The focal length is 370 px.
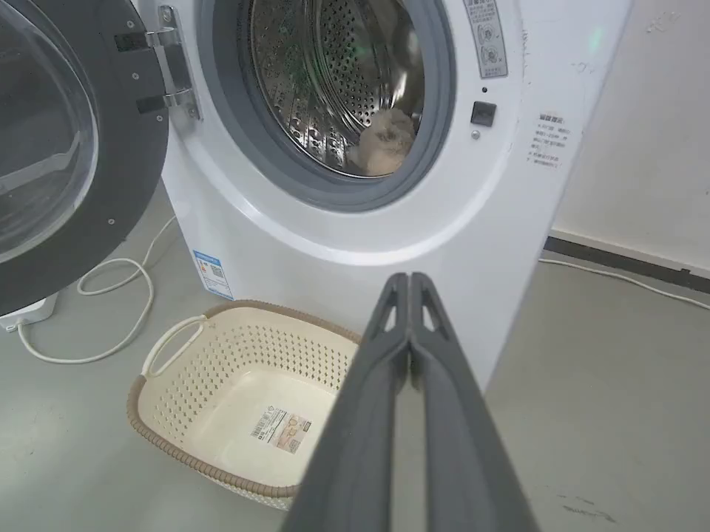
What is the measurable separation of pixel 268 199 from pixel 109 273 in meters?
0.590

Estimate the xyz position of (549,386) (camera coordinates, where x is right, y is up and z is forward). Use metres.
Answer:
(0.370, -0.230, 0.648)

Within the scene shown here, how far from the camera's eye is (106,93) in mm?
456

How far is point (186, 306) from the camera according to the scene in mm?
842

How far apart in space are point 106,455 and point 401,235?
0.574 meters

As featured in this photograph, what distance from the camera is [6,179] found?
402 mm

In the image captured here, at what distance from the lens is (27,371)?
2.398 feet

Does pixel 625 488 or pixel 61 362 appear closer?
pixel 625 488

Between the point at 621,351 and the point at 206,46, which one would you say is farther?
the point at 621,351

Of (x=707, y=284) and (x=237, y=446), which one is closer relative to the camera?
(x=237, y=446)

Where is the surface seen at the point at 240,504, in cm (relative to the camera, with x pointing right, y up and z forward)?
(-16.2, -34.1, 53.2)

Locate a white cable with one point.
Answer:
(149, 288)

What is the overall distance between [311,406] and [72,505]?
1.178ft

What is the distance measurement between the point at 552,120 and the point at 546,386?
1.734 feet

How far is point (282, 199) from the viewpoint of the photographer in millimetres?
577

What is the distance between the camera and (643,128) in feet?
2.283

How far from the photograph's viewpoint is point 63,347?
0.771 meters

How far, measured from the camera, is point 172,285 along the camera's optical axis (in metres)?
0.896
